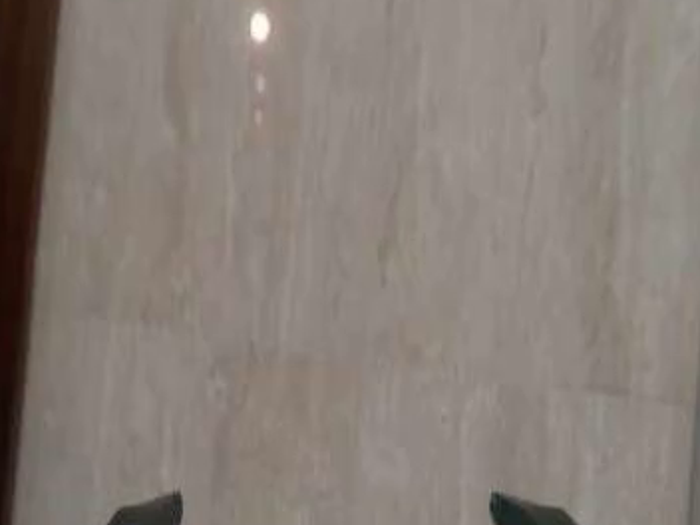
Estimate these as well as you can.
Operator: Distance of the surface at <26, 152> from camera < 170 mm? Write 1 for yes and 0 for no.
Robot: 0
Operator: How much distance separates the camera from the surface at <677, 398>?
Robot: 511 mm
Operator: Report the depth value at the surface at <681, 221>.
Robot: 520 mm
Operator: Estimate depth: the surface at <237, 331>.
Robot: 464 mm
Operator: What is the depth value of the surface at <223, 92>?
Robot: 472 mm
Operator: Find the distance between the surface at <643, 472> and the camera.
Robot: 503 mm
